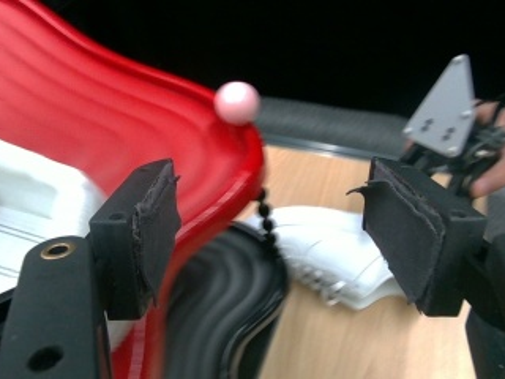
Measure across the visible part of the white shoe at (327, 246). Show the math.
Physical size ≈ 15.0 cm
Opposite edges: (305, 205), (361, 308)
Size in the image = √((361 − 305)² + (308 − 205)²) = 117 px
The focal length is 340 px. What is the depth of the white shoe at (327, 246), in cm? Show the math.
Depth = focal length × physical size / size in the image = 340 × 15.0 / 117 = 43.6 cm
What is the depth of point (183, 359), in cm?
36.3
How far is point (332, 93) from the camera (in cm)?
110.1
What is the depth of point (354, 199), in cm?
57.5
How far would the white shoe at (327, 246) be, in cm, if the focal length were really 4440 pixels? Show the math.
Depth = focal length × physical size / size in the image = 4440 × 15.0 / 117 = 569.2 cm
